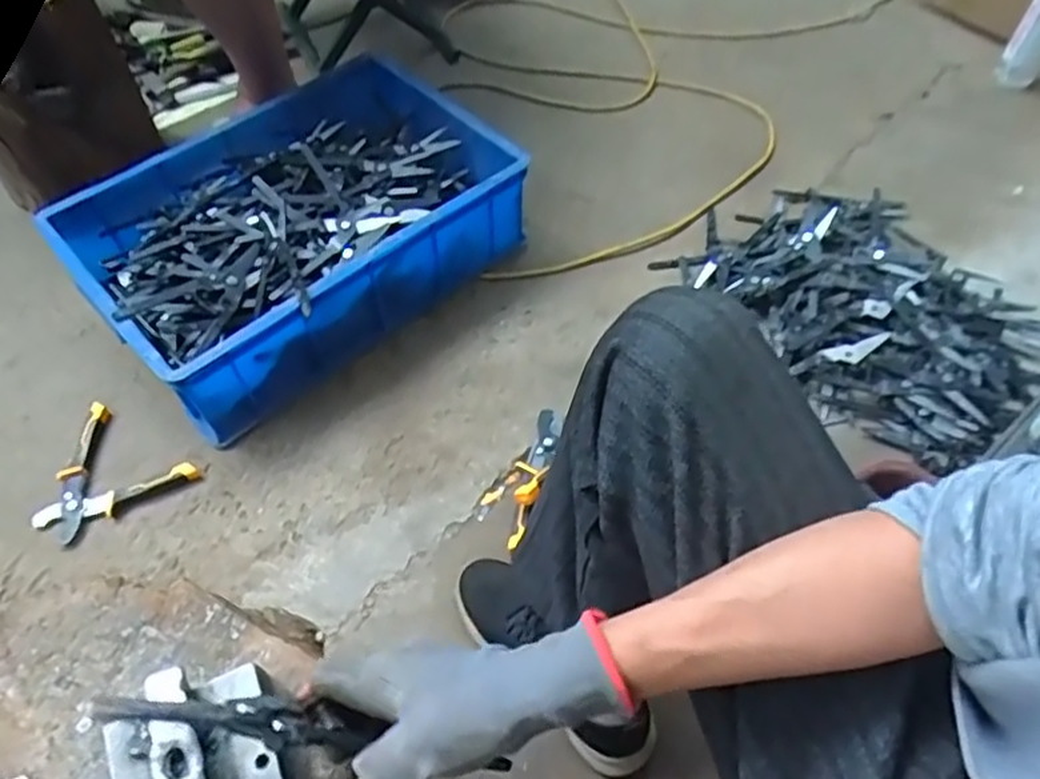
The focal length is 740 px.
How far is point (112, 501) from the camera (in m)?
0.839
